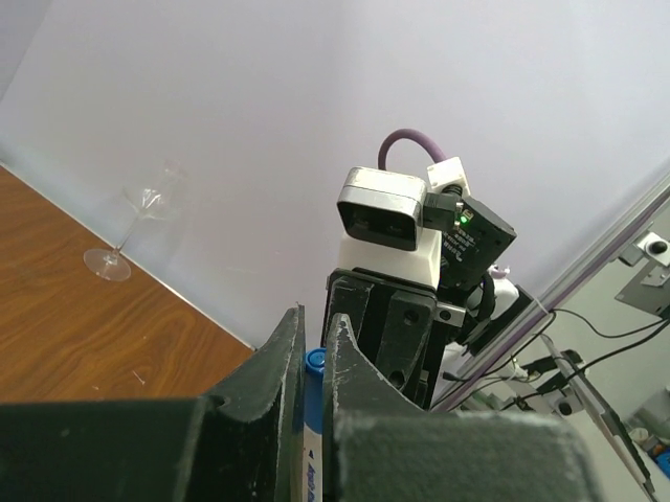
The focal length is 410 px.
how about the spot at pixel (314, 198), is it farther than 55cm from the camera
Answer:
Yep.
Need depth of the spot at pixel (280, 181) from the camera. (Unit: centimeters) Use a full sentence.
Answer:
Seen from the camera, the spot at pixel (280, 181) lies at a depth of 76.6cm.
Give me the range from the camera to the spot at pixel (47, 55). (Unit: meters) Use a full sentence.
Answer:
Measured from the camera, the spot at pixel (47, 55) is 0.730m away.
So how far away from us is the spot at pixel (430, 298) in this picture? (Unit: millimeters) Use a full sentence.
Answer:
The camera is separated from the spot at pixel (430, 298) by 216mm.
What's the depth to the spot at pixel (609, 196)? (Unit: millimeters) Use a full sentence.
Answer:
From where the picture was taken, the spot at pixel (609, 196) is about 727mm away.
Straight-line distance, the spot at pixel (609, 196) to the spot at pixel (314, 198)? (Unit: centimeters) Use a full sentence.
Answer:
The direct distance between the spot at pixel (609, 196) and the spot at pixel (314, 198) works out to 53.6cm.
